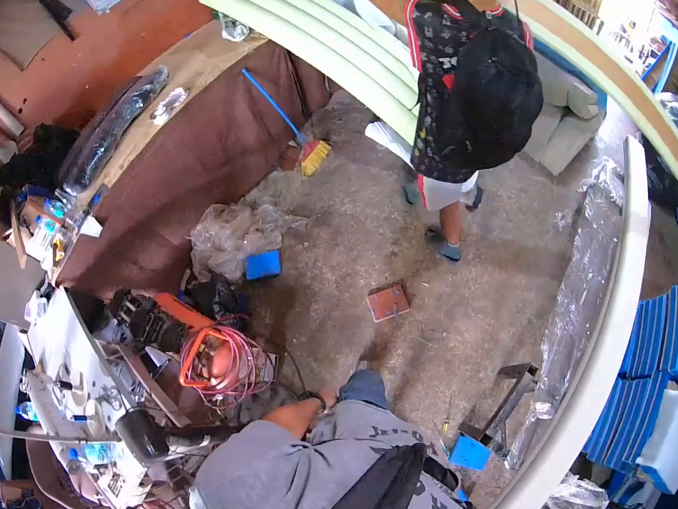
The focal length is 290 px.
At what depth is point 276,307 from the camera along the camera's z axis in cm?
156.9

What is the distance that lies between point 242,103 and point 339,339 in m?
1.48

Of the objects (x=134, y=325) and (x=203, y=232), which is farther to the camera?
(x=203, y=232)

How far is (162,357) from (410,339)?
4.808ft

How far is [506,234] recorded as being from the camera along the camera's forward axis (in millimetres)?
1563

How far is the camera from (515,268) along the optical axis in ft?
4.88

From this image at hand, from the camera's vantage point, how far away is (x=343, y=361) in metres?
1.41

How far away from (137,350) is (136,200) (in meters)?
0.92

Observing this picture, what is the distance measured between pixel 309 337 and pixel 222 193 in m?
1.05

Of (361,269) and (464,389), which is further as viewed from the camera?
(361,269)

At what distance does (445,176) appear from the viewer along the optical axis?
1.02m

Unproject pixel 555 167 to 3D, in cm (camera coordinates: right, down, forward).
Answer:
(161.0, -67.9, 165.4)

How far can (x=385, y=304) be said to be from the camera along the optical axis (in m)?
1.49

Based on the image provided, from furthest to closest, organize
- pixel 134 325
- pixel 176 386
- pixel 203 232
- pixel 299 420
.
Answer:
1. pixel 203 232
2. pixel 176 386
3. pixel 134 325
4. pixel 299 420

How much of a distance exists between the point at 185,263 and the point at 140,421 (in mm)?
1301

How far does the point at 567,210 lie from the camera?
5.165 ft

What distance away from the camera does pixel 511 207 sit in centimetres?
160.4

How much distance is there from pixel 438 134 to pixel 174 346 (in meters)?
1.41

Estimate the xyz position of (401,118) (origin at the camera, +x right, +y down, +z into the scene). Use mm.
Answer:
(346, -754, 1462)

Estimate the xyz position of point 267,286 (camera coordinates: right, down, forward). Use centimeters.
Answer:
(-40.9, 18.1, 162.5)

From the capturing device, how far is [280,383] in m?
1.34

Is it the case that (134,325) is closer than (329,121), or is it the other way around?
(134,325)

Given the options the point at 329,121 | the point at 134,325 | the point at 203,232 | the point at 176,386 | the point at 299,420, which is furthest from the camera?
the point at 329,121
